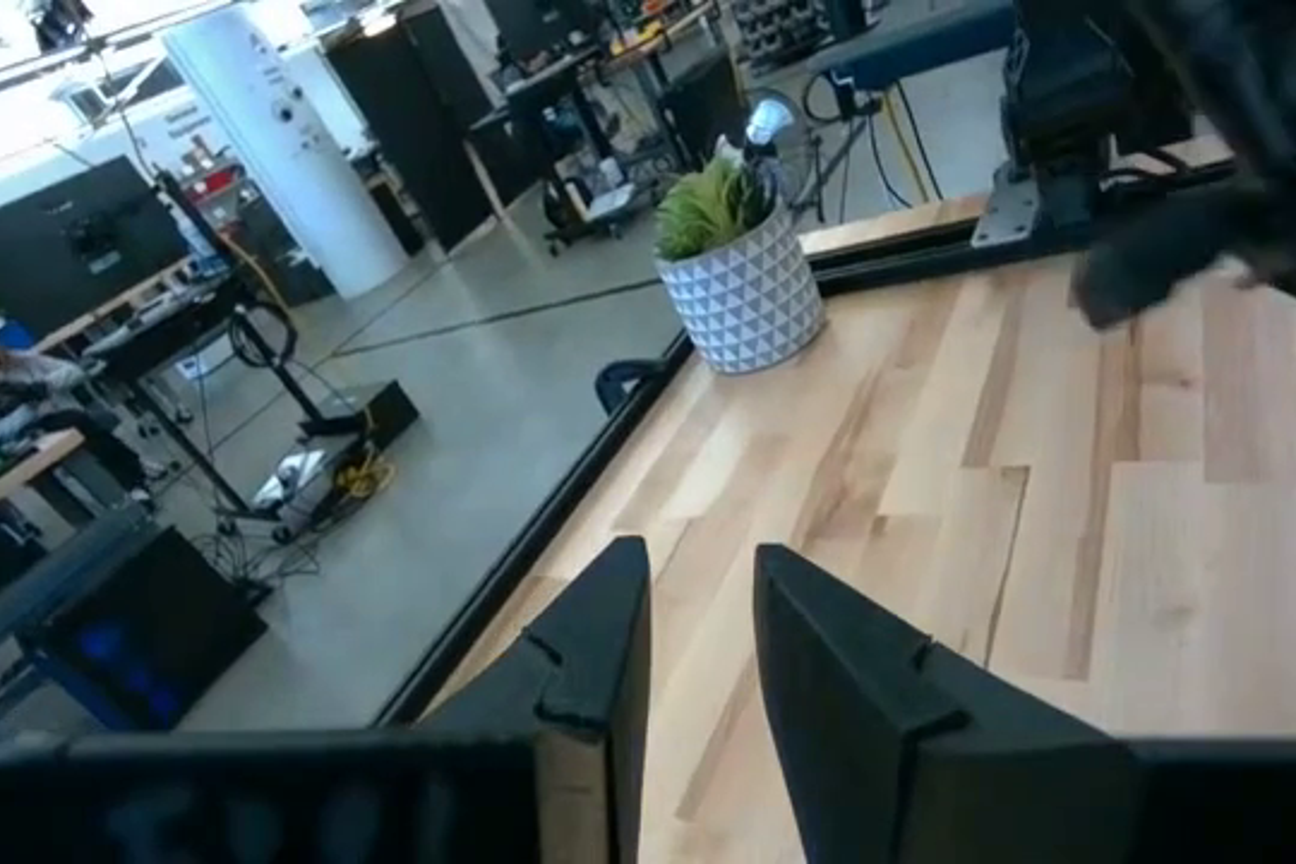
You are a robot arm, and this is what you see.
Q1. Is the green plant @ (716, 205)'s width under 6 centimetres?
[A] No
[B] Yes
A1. A

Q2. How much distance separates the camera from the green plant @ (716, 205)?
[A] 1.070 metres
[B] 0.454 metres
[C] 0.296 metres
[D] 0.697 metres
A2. D

